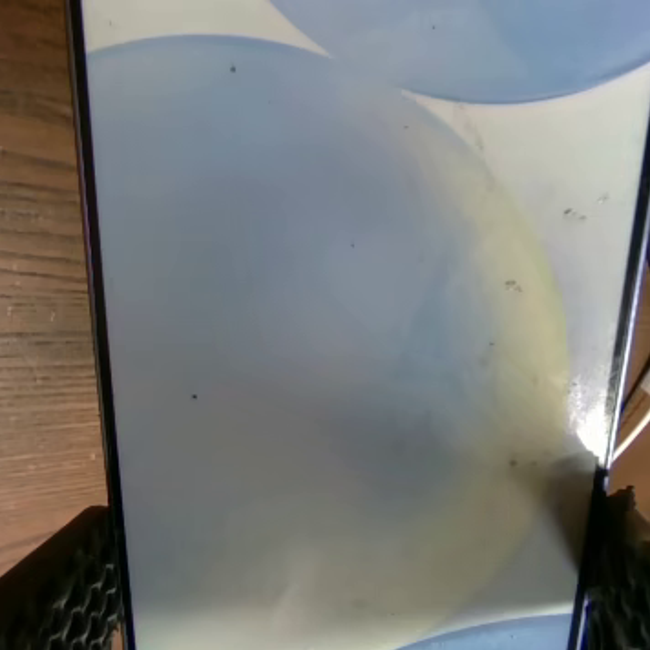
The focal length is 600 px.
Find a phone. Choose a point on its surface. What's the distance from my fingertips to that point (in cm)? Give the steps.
Where the fingertips would meet: at (324, 540), depth: about 9.5 cm
Phone: at (371, 165), depth: about 7.3 cm
Ahead = object depth - fingertip depth = 7.3 - 9.5 = -2.2 cm
Right of the fingertips: about 0.6 cm
Down from the fingertips: about -5.4 cm
Straight-line distance = sqrt(ahead^2 + right^2 + down^2) = sqrt((-2.2)^2 + 0.6^2 + (-5.4)^2) = 5.9 cm
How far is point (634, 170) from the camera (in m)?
0.07
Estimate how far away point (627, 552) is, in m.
0.08
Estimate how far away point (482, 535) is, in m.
0.09
